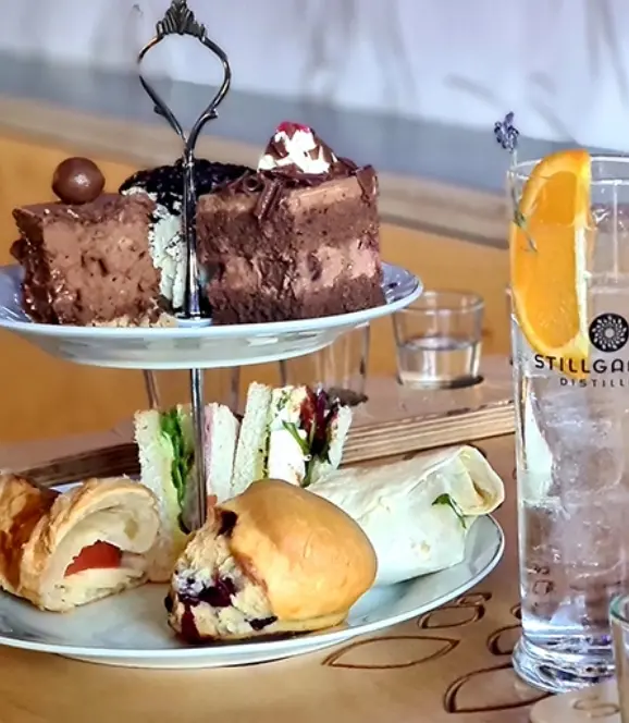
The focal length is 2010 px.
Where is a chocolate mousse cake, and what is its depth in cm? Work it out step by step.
Location: (291, 236)
Edge pixels: (212, 319), (356, 167)
Span in pixels = √((356 − 212)² + (319 − 167)²) = 209 px
True span ≈ 7.7 cm
Depth = focal length × true span / span in pixels = 2010 × 7.7 / 209 = 74.1 cm
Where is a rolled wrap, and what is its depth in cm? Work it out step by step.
Location: (417, 507)
Edge pixels: (310, 490), (504, 490)
Span in pixels = 504 − 310 = 194 px
True span ≈ 7.1 cm
Depth = focal length × true span / span in pixels = 2010 × 7.1 / 194 = 73.6 cm
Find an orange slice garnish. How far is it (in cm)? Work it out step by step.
Location: (553, 259)
Edge pixels: (557, 152), (566, 370)
Span in pixels = √((566 − 557)² + (370 − 152)²) = 218 px
True span ≈ 7.1 cm
Depth = focal length × true span / span in pixels = 2010 × 7.1 / 218 = 65.5 cm
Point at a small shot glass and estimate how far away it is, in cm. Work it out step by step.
Location: (440, 340)
Edge pixels: (419, 387), (460, 291)
Span in pixels = √((460 − 419)² + (387 − 291)²) = 104 px
True span ≈ 5.5 cm
Depth = focal length × true span / span in pixels = 2010 × 5.5 / 104 = 106.3 cm
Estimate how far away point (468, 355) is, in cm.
104.9
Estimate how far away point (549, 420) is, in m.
0.676
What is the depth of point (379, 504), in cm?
73.6
